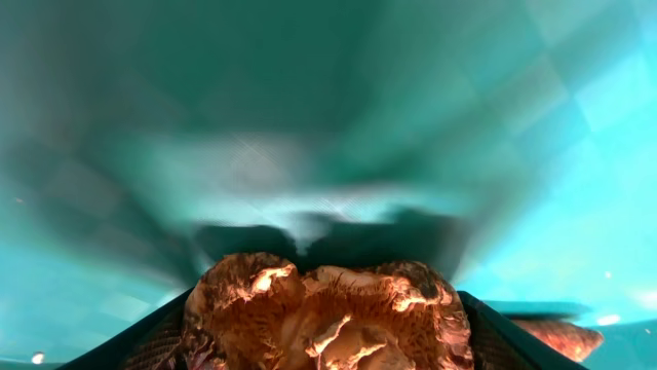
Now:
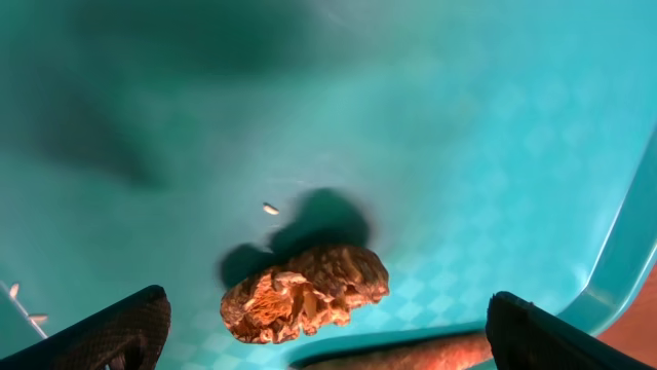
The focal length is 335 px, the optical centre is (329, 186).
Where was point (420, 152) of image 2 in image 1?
out of view
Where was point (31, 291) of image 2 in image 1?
out of view
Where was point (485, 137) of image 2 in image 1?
out of view
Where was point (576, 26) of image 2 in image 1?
out of view
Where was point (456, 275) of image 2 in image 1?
[563, 211]
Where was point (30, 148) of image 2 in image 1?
out of view
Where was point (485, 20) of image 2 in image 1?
out of view
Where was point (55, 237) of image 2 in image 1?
out of view
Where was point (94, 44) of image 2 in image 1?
out of view
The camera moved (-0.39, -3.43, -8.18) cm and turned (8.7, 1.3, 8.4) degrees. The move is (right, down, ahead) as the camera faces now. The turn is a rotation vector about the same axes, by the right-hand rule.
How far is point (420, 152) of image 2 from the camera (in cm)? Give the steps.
Same point in image 1: out of view, so can't triangulate
Estimated depth ≈ 12.8 cm
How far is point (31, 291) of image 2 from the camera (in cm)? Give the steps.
Same point in image 1: out of view, so can't triangulate
Estimated depth ≈ 12.8 cm
